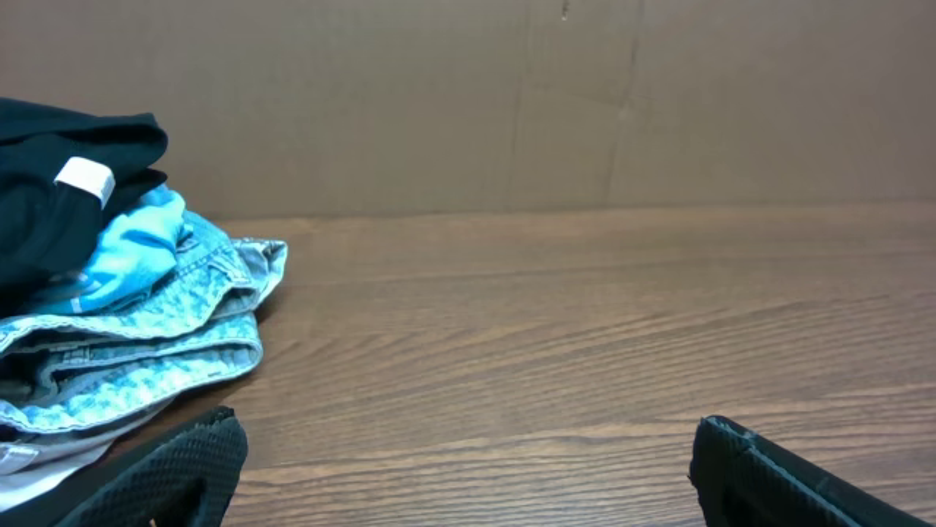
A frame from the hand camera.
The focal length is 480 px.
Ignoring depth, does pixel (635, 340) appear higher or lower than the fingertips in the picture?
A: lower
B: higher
B: higher

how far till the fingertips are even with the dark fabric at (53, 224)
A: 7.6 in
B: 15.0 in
A: 7.6 in

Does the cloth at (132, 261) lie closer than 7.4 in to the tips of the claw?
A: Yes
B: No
B: No

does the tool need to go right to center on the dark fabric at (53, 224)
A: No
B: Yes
A: No

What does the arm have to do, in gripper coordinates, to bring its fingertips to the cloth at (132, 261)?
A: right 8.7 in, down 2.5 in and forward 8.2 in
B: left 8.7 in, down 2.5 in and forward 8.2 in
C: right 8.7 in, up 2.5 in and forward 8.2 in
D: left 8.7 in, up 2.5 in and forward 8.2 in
B: left 8.7 in, down 2.5 in and forward 8.2 in

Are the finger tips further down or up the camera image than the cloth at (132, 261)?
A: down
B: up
A: down

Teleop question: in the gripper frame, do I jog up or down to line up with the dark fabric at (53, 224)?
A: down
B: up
A: down

